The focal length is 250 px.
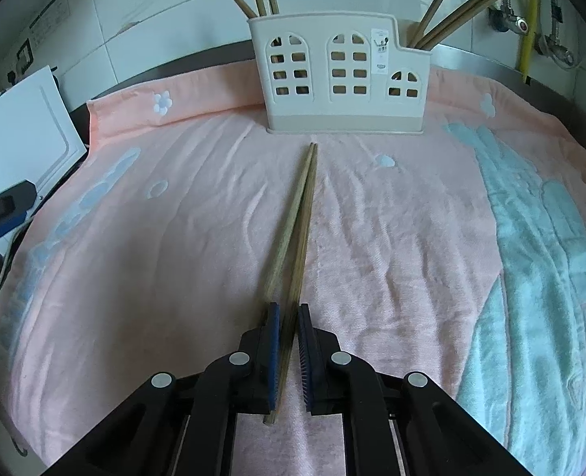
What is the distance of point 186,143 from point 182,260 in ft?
0.677

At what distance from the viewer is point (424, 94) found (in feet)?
0.729

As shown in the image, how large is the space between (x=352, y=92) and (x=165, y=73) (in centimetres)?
32.7

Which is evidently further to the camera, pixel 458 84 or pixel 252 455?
pixel 458 84

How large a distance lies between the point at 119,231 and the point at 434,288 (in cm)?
25.5

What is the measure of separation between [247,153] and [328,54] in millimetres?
137

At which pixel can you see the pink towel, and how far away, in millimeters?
(188, 232), 180 millimeters

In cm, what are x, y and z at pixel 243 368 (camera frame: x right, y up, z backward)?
(-1.5, -4.1, -7.0)

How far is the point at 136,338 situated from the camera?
12.4 cm

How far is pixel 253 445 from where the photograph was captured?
0.084 meters

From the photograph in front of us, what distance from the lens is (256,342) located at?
0.284 ft

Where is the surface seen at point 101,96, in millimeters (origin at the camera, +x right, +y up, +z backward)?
(-403, 310, -350)

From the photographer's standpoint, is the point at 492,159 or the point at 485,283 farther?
the point at 492,159

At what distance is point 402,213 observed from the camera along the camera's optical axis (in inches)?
6.73

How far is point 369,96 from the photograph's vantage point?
9.06 inches

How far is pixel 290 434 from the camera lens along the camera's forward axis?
0.286 ft

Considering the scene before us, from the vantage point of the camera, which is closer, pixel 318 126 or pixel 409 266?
pixel 409 266

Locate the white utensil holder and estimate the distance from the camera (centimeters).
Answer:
(341, 78), 21.7 centimeters

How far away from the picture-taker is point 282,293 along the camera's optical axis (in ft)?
0.456
